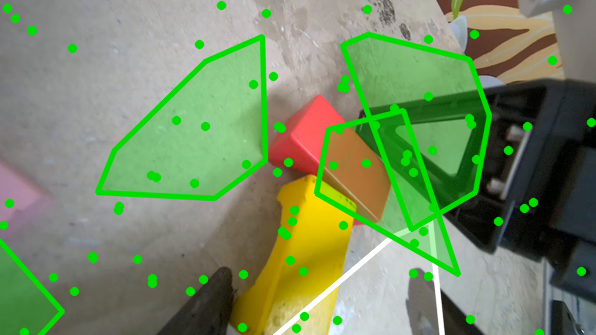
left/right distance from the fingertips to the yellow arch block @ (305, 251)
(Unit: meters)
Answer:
left: 0.005
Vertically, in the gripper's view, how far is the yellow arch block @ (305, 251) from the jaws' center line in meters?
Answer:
up: 0.012
